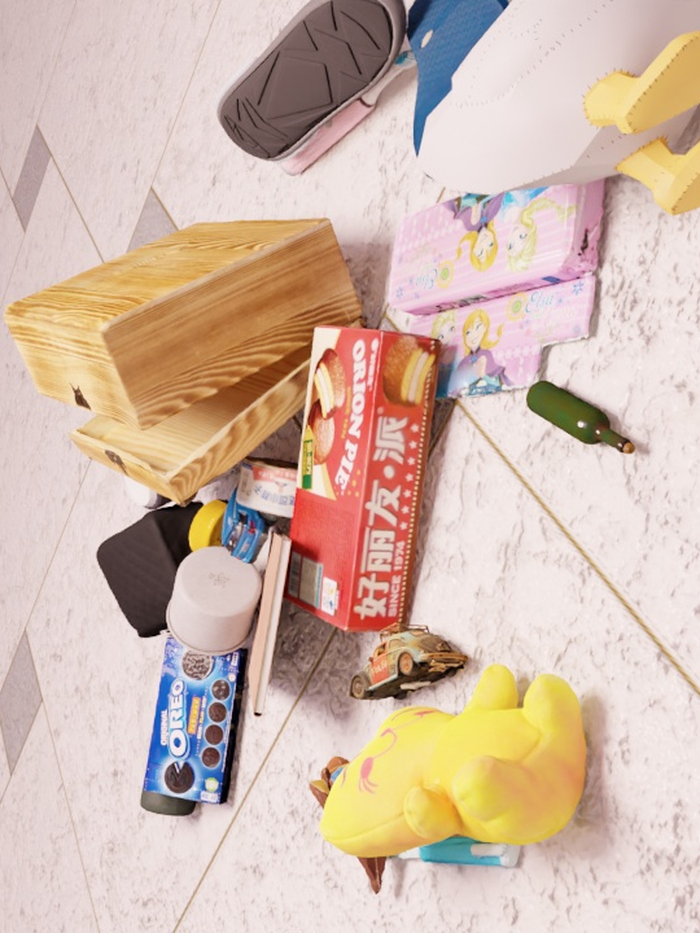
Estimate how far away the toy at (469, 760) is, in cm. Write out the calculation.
Opposite edges: (330, 780), (587, 758)
True span ≈ 17.3 cm
Span in the image = √((587 − 330)² + (780 − 758)²) = 258 px
Focal length ≈ 1190 px
Depth = focal length × true span / span in the image = 1190 × 17.3 / 258 = 79.8 cm
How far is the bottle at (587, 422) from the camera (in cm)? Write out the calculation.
Opposite edges: (529, 388), (634, 451)
True span ≈ 8.2 cm
Span in the image = √((634 − 529)² + (451 − 388)²) = 122 px
Depth = focal length × true span / span in the image = 1190 × 8.2 / 122 = 80.0 cm
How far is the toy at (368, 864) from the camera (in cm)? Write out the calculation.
Opposite edges: (327, 762), (378, 893)
True span ≈ 10.9 cm
Span in the image = √((378 − 327)² + (893 − 762)²) = 141 px
Depth = focal length × true span / span in the image = 1190 × 10.9 / 141 = 92.0 cm
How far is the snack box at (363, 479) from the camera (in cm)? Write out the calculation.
Opposite edges: (379, 331), (342, 630)
True span ≈ 24.5 cm
Span in the image = √((379 − 342)² + (630 − 331)²) = 301 px
Depth = focal length × true span / span in the image = 1190 × 24.5 / 301 = 96.9 cm
